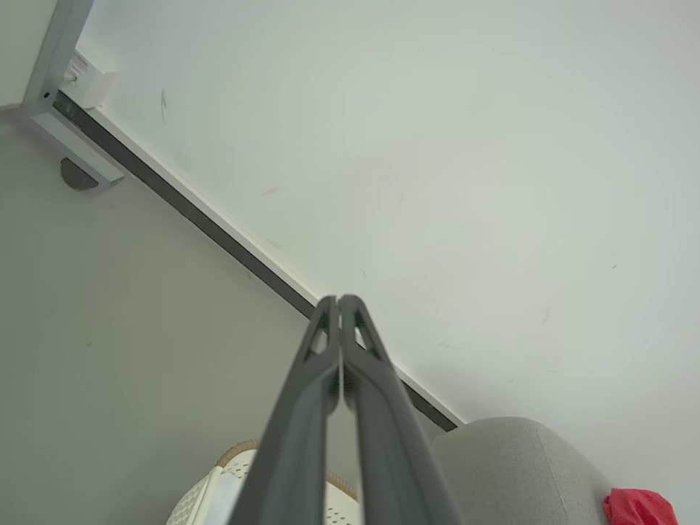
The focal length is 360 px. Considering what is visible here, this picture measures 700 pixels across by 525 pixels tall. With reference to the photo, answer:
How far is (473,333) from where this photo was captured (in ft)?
2.792

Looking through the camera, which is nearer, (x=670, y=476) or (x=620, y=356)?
(x=620, y=356)

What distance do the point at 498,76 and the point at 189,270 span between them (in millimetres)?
660

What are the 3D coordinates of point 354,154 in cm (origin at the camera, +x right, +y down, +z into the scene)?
(0.9, -20.5, 68.2)

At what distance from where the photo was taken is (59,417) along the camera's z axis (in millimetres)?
402

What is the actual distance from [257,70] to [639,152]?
68.4cm

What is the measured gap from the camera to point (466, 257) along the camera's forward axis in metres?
0.759

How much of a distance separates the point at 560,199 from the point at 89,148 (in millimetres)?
860

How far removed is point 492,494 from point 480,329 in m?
0.361

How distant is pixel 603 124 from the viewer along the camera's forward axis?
61.4cm

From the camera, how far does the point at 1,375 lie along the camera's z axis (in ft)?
1.259

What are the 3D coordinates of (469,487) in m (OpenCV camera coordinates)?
(0.210, 0.396, 0.605)

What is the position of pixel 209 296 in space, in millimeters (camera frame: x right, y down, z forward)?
(-282, 69, 697)

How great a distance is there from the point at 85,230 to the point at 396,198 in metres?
0.569

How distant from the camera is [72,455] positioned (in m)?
0.388

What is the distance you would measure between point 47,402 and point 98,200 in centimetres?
38.8

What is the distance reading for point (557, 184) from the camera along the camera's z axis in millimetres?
669

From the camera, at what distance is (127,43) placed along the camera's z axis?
2.057ft

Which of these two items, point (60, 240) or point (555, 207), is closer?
point (60, 240)

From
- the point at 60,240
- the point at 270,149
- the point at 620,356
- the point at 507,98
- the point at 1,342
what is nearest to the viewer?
the point at 1,342

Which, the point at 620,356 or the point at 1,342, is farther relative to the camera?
the point at 620,356

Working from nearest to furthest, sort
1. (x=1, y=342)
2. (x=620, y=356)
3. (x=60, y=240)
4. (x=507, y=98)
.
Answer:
(x=1, y=342) → (x=60, y=240) → (x=507, y=98) → (x=620, y=356)

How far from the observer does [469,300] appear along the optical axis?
80.7cm
